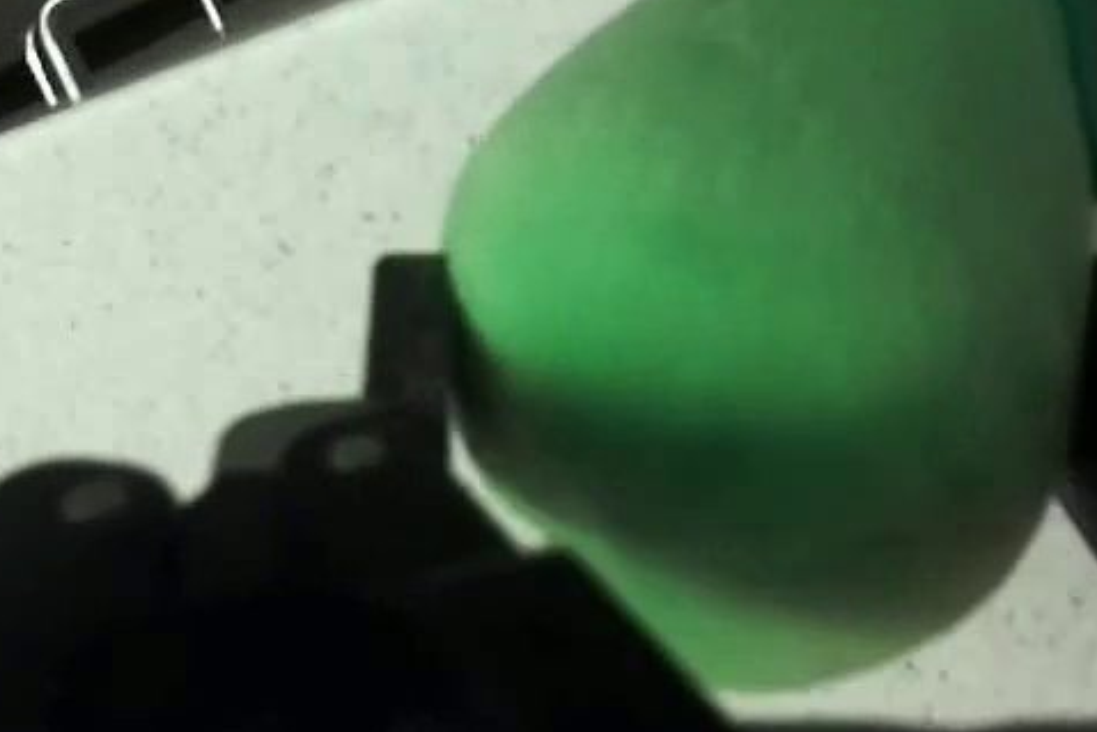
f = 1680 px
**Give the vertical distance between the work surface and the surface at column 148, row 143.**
It's 0 mm up.

